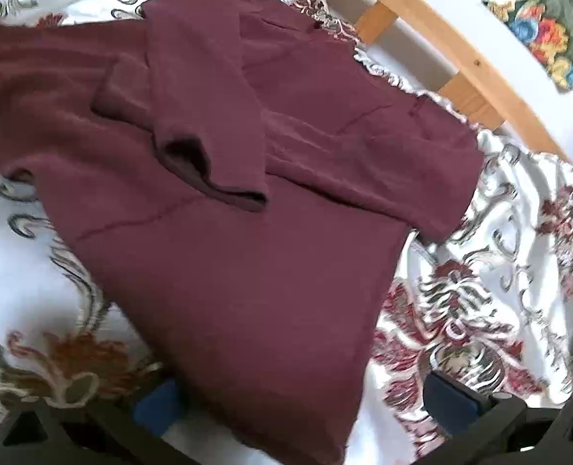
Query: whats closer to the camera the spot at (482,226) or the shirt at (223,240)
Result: the shirt at (223,240)
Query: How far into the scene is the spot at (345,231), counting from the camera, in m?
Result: 0.260 m
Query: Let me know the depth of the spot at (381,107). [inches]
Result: 16.3 in
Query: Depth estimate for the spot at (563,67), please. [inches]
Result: 19.5 in
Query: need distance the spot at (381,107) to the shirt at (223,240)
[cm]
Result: 30.7 cm
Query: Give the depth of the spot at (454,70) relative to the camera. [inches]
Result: 22.0 in
